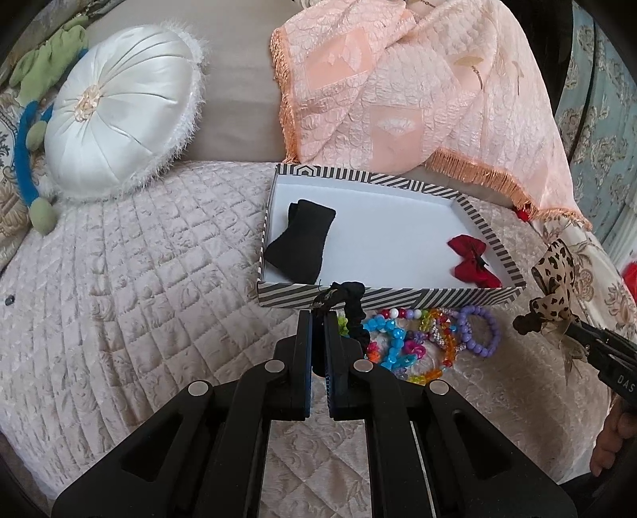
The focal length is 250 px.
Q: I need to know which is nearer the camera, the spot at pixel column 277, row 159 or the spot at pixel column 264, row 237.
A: the spot at pixel column 264, row 237
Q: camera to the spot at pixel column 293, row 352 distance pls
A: approximately 9 cm
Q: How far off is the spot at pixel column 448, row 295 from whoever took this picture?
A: approximately 22 cm
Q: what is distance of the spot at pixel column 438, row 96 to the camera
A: approximately 35 cm
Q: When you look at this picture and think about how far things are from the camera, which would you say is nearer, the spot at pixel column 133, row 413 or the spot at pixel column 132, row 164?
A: the spot at pixel column 133, row 413
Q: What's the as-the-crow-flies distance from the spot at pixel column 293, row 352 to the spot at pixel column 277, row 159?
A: approximately 46 cm
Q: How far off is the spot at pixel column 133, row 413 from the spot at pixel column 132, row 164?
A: approximately 35 cm
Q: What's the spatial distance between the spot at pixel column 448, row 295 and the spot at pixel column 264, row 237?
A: approximately 19 cm
